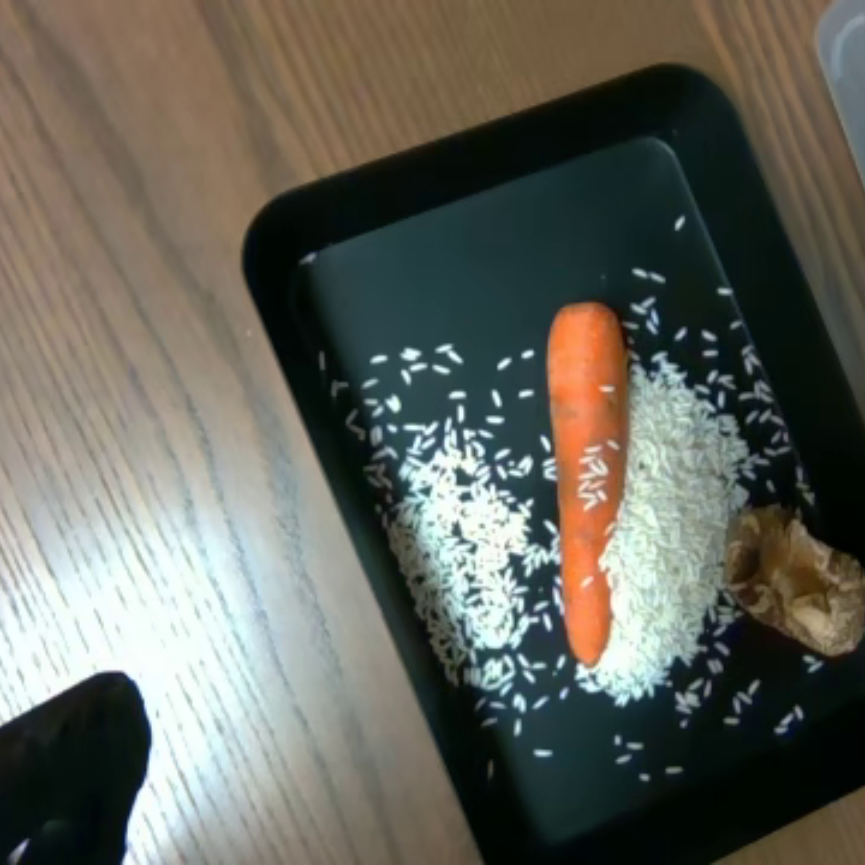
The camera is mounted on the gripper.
[request] Moving the carrot away from the photo's centre by pushing: which side is the pusher on, right or left?
[reply] Left
[request] In the picture, is moving to the carrot from the centre a move towards or away from the right edge?
[reply] Towards
